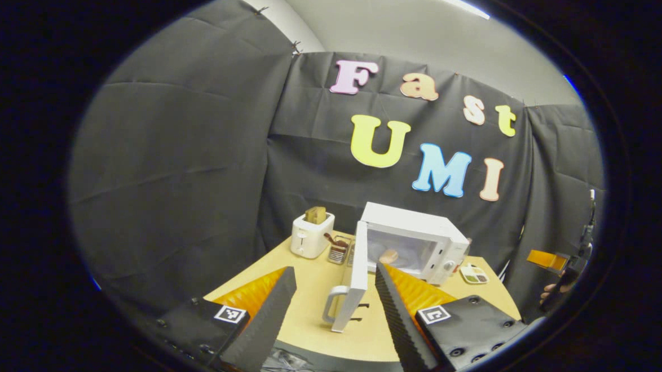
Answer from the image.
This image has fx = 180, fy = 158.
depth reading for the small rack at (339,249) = 71.0 cm
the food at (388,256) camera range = 71.6 cm
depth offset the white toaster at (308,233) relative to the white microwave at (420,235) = 13.0 cm
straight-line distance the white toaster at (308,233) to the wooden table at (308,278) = 20.4 cm
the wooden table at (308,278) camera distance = 59.1 cm
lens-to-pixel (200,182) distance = 65.5 cm
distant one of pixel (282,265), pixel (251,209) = pixel (251,209)
